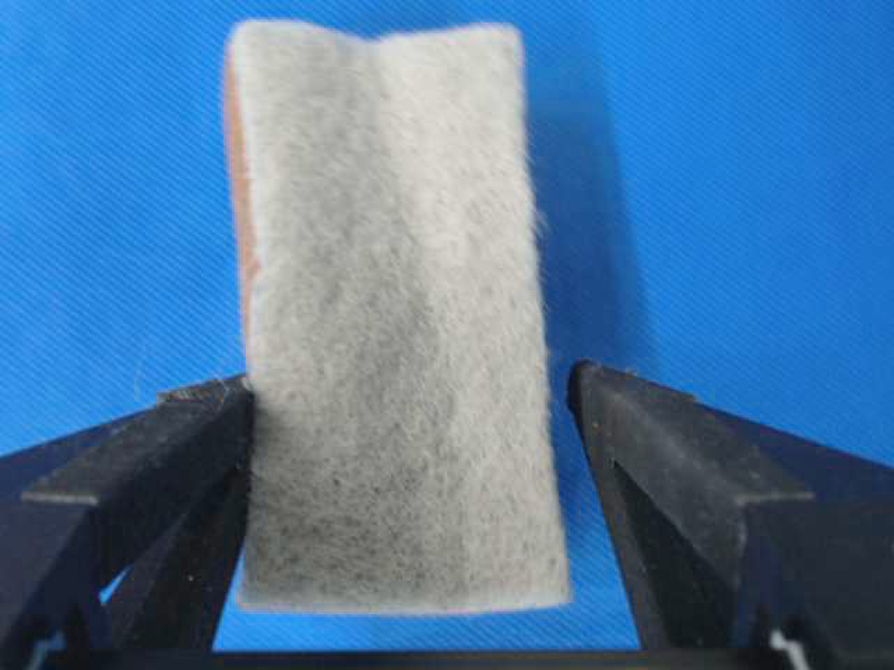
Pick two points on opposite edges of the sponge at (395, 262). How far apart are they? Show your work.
Real size ≈ 10.2 cm
Opposite edges: (390, 37), (405, 612)
Size in the image = √((405 - 390)² + (612 - 37)²) = 575 px
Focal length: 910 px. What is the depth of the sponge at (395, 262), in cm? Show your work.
Depth = focal length · real size / size in the image = 910 · 10.2 / 575 = 16.1 cm
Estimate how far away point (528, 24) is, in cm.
20.6
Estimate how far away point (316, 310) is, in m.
0.153
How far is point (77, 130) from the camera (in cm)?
20.1
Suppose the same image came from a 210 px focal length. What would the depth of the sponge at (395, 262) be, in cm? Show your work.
Depth = focal length · real size / size in the image = 210 · 10.2 / 575 = 3.7 cm
